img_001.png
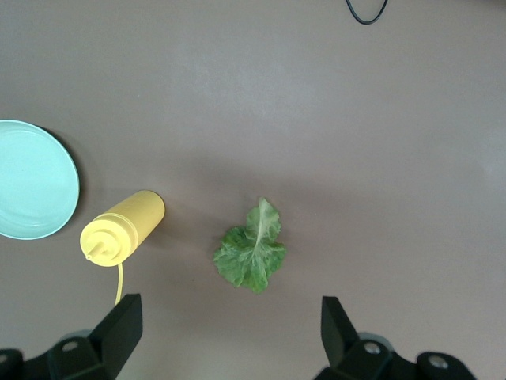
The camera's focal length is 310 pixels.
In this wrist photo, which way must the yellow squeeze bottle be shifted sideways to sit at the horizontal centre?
Right.
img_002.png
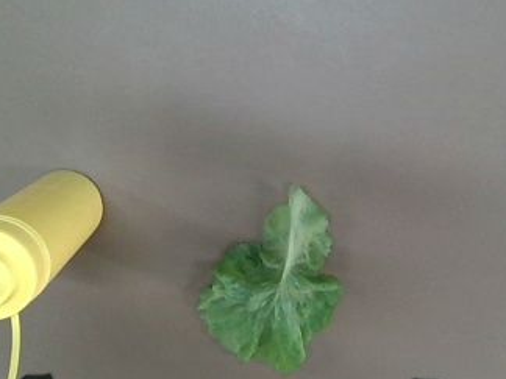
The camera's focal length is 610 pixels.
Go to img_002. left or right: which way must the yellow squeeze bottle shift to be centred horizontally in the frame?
Right.
